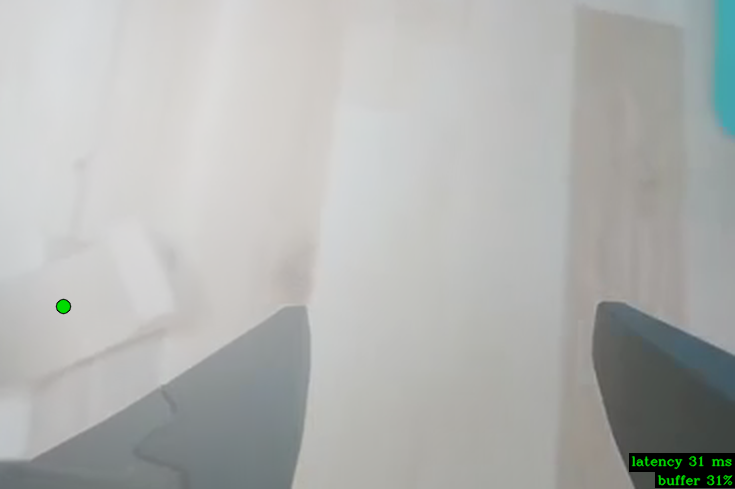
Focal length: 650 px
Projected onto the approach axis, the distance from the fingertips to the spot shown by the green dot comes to 8.0 centimetres.
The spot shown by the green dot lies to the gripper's left.
